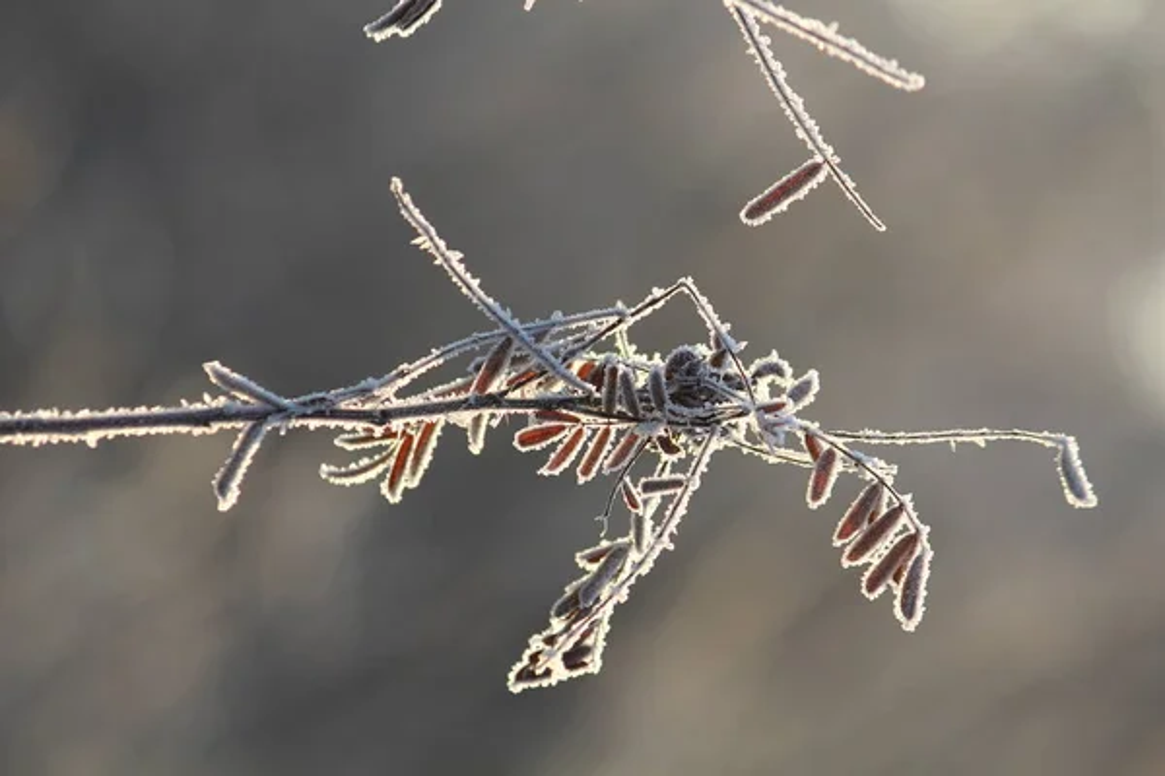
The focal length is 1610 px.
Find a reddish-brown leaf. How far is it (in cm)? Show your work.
Pixel: (913, 590)
Edges: (907, 629), (923, 548)
Apparent span = √((923 - 907)² + (629 - 548)²) = 83 px
Actual span ≈ 1.4 cm
Depth = focal length × actual span / apparent span = 1610 × 1.4 / 83 = 27.2 cm
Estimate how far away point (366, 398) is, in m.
0.251
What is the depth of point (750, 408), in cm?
25.5
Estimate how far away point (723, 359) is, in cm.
26.5
